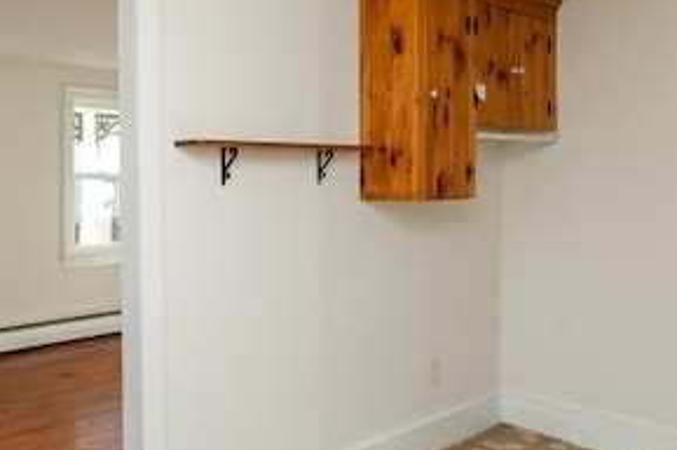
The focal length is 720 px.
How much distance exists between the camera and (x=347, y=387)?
3.19m

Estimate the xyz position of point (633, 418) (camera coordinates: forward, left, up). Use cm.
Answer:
(381, -135, -92)

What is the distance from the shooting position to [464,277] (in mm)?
3908

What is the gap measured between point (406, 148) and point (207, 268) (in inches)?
38.6

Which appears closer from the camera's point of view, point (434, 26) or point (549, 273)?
point (434, 26)

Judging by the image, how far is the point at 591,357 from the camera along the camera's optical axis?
392 cm

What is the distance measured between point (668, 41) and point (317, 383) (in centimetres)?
221

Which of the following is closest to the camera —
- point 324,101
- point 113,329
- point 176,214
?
point 176,214

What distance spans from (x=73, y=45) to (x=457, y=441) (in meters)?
3.45

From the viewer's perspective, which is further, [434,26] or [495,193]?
[495,193]

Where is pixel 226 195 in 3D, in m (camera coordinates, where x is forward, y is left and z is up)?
(2.61, 0.42, 0.11)

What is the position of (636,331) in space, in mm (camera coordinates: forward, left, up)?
(3792, -1356, -502)

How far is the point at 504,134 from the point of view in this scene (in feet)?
11.9

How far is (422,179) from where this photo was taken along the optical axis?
3021 millimetres

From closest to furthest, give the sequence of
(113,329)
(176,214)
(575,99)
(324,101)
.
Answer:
1. (176,214)
2. (324,101)
3. (575,99)
4. (113,329)

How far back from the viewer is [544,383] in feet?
13.4

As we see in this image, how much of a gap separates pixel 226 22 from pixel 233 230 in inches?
30.0

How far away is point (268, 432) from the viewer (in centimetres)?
282

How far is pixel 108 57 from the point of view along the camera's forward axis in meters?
5.25

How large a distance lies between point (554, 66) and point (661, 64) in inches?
18.4

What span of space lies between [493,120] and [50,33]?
2727 millimetres

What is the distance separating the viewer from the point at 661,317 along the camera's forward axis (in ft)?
12.2

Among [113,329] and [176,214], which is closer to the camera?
[176,214]
